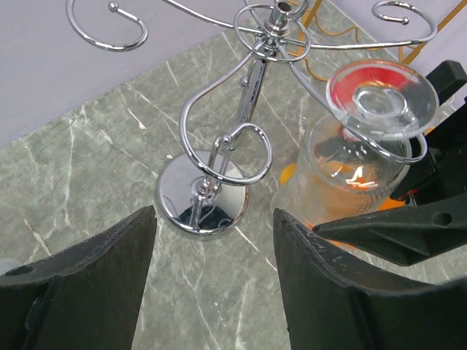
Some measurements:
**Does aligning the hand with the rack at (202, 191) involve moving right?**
no

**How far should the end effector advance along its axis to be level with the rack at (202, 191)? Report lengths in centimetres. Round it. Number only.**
20

